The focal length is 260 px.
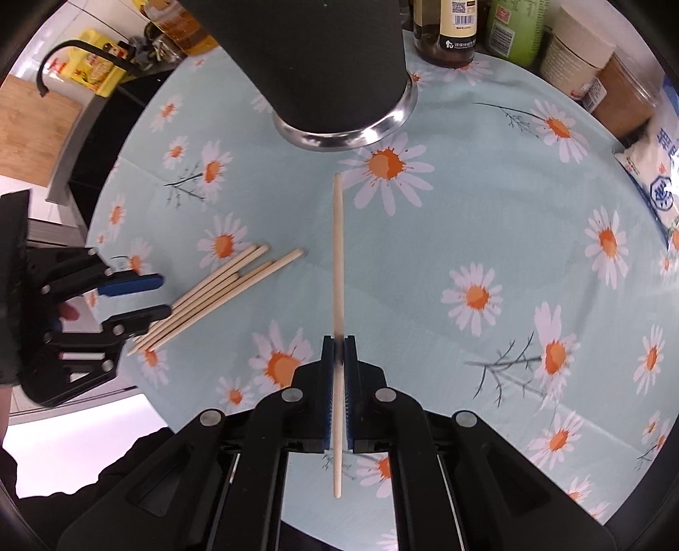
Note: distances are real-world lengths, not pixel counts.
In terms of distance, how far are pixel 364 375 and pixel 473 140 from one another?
0.17 m

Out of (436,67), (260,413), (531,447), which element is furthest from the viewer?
(436,67)

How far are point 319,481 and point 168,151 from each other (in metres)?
0.35

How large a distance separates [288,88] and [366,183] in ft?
0.26

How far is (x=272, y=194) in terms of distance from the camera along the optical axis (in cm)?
18.0

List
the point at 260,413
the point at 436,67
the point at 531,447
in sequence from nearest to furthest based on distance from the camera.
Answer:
1. the point at 260,413
2. the point at 531,447
3. the point at 436,67

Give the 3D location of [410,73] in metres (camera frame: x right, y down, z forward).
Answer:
(0.061, -0.172, 0.157)

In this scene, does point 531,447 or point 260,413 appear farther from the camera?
point 531,447

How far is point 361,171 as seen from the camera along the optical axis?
0.538ft

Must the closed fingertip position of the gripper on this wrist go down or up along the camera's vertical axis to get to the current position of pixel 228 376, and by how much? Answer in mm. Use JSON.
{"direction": "down", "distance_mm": 37}

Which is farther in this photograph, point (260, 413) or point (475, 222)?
point (475, 222)

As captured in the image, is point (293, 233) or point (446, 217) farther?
point (293, 233)

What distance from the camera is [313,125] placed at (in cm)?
15.5

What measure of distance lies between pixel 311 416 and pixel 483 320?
0.391 feet

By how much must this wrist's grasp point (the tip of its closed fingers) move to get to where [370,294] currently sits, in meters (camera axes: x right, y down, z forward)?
(0.020, -0.029, 0.029)

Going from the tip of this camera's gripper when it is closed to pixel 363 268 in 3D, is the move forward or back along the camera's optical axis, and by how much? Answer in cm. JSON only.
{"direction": "forward", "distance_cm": 3.1}

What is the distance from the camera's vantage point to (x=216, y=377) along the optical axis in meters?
0.18

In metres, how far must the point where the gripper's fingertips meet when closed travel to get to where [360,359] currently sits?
0.03

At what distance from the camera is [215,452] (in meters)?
0.05

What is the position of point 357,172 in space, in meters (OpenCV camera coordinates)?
(0.014, -0.073, 0.165)

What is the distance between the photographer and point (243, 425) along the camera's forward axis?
7.0cm

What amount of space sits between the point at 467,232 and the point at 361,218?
0.223 feet

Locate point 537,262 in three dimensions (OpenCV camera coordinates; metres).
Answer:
(0.129, -0.012, 0.131)

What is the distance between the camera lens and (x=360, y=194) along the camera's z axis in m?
0.16

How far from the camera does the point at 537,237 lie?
0.432 ft

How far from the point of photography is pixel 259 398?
0.572ft

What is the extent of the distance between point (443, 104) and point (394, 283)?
0.463 feet
